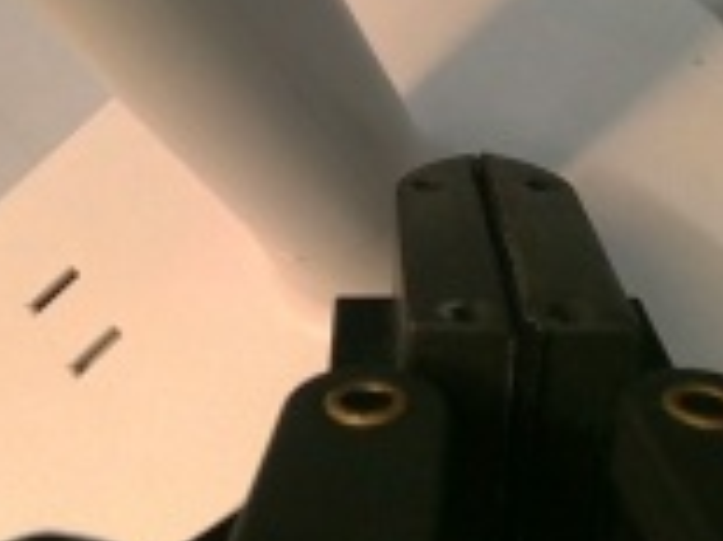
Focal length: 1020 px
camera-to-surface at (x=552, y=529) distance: 77mm
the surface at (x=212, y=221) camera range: 138mm
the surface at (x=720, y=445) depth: 65mm
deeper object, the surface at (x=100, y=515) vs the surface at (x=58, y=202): The surface at (x=58, y=202)
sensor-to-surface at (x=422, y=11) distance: 140mm
